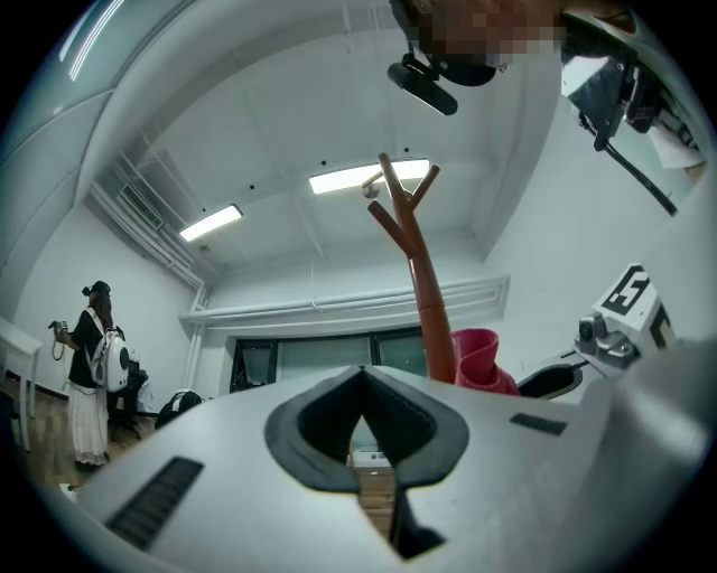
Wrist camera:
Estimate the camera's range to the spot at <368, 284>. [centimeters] 235.9 cm.
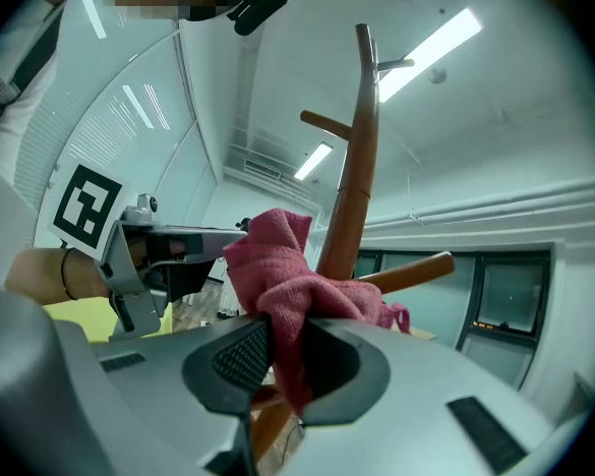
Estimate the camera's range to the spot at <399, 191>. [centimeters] 227.2 cm.
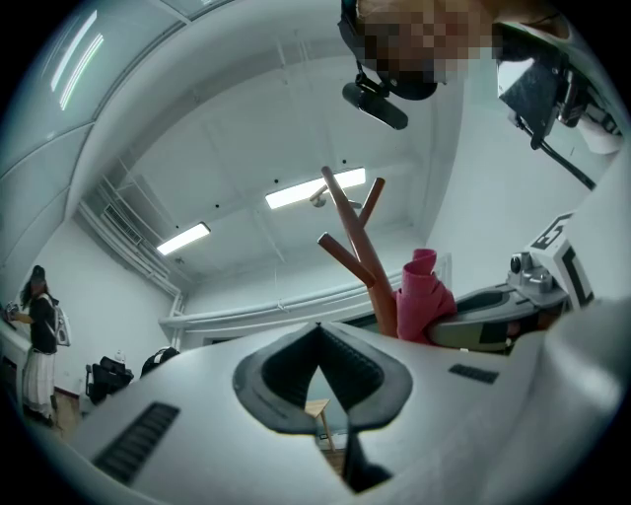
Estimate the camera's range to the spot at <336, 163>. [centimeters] 181.7 cm.
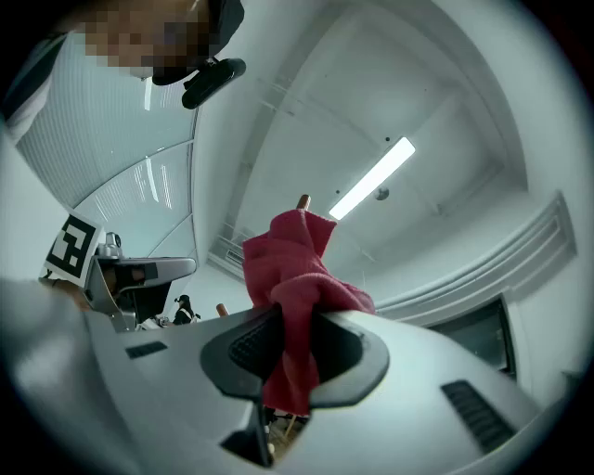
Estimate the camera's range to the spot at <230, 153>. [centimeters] 178.3 cm.
